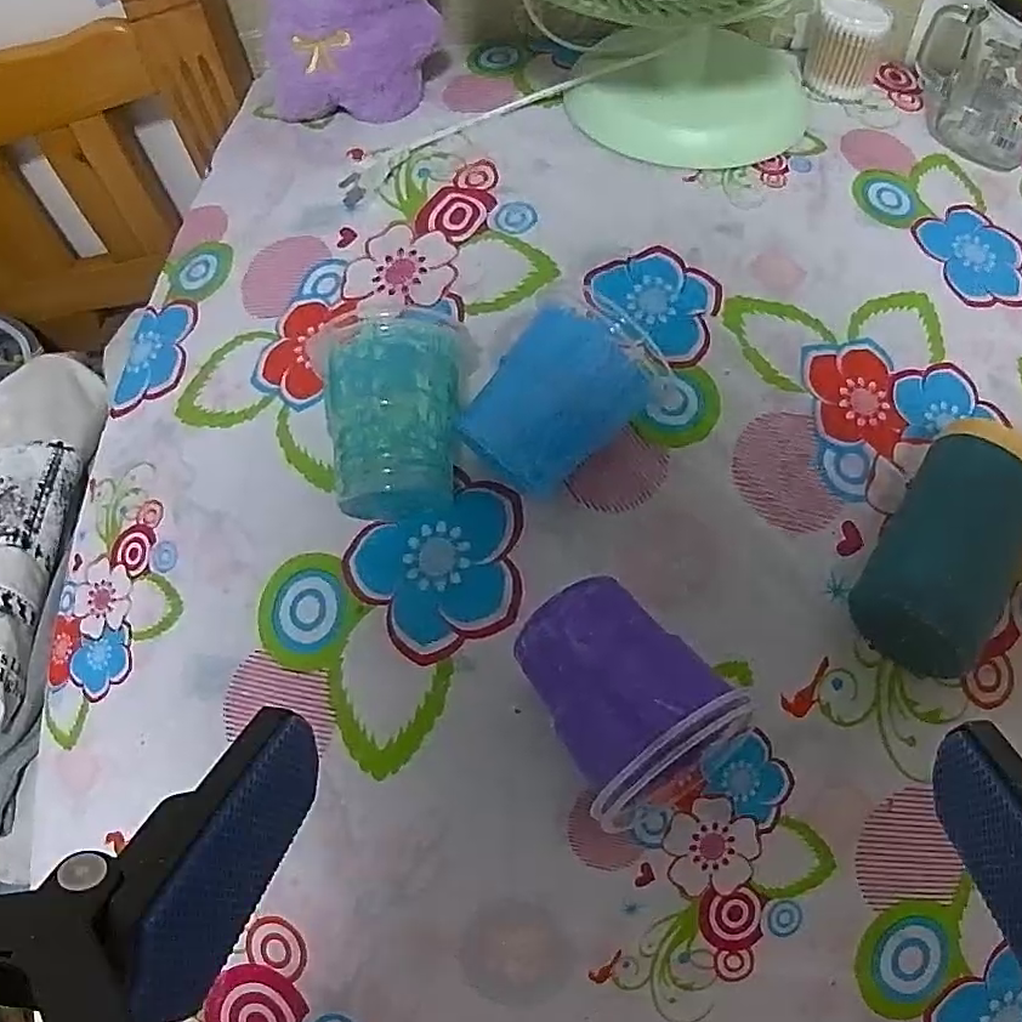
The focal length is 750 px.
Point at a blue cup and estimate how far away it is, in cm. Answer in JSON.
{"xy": [548, 408], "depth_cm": 31.0}
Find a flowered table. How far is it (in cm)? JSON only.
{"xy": [736, 1015], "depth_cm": 25.6}
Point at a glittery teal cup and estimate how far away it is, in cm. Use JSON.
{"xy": [390, 420], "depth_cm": 30.4}
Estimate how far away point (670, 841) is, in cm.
28.9
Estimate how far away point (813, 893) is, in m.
0.279
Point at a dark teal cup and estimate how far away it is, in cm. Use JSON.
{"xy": [948, 554], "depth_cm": 28.8}
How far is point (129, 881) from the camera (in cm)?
6.3
